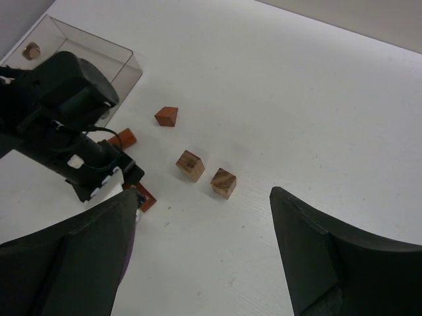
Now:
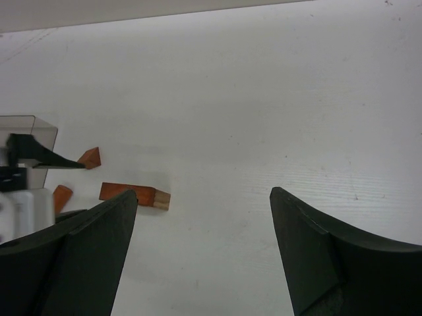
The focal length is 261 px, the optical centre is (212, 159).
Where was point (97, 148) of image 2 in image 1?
[176, 109]
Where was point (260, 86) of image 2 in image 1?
[361, 120]
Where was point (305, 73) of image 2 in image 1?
[411, 127]
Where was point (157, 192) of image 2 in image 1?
[234, 179]
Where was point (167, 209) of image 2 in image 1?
[227, 198]
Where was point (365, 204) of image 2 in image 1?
out of view
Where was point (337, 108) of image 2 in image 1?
out of view
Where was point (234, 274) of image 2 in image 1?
[272, 288]
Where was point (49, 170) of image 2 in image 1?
[119, 109]
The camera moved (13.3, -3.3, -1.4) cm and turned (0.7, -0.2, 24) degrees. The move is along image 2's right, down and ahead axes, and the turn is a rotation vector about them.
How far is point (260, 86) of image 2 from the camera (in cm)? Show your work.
In image 1: (361, 120)
Lens distortion: small
Corrected for the turn = (361, 120) rotated by (-0.7, 0.2, -24) degrees = (334, 66)
Parallax in x = 334 - 260 = 74 px
Pixels from centre = 334 - 212 = 122 px
Depth = (focal length × move right - pixels from centre × move ahead) / parallax = (261 × 13.3 - 122 × (-1.4)) / 74 = (3471.3 - (-170.8)) / 74 = 3642.1 / 74 = 49.2 cm
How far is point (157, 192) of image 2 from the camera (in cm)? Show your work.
In image 1: (234, 179)
Lens distortion: small
Corrected for the turn = (234, 179) rotated by (-0.7, 0.2, -24) degrees = (242, 171)
Parallax in x = 242 - 157 = 85 px
Pixels from centre = 242 - 212 = 30 px
Depth = (focal length × move right - pixels from centre × move ahead) / parallax = (261 × 13.3 - 30 × (-1.4)) / 85 = (3471.3 - (-42)) / 85 = 3513.3 / 85 = 41.3 cm
